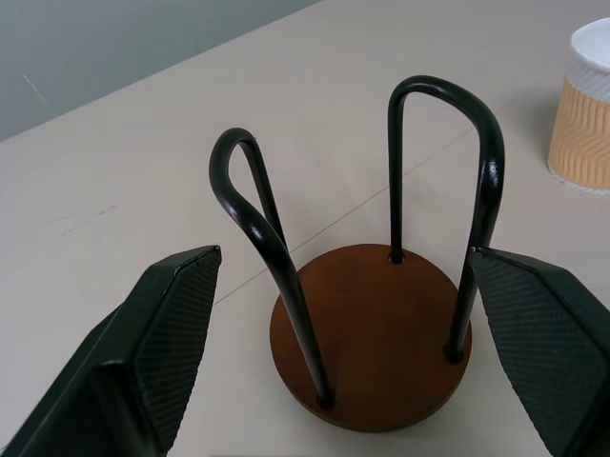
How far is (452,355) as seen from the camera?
17.6cm

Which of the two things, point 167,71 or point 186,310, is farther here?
point 167,71

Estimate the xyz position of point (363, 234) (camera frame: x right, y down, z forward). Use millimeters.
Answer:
(40, 3, 261)

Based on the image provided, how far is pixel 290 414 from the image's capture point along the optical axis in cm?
18.6

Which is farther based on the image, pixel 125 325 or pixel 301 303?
pixel 301 303

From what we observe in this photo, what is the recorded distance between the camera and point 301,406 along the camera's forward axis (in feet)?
0.617

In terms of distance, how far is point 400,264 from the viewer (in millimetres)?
228

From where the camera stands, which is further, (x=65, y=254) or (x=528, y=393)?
(x=65, y=254)

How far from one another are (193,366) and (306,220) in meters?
0.206

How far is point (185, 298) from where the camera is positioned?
77mm

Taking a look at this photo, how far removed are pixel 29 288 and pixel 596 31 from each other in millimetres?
453

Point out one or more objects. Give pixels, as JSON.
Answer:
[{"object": "holder", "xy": [380, 327]}]

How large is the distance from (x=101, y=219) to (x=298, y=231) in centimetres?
19.3

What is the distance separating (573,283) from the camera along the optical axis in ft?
0.236

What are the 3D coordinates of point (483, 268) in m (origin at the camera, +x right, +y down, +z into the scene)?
(0.046, 0.010, 0.097)

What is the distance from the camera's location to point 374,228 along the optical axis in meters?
0.263

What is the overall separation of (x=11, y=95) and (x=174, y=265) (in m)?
0.629

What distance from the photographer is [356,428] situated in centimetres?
17.5
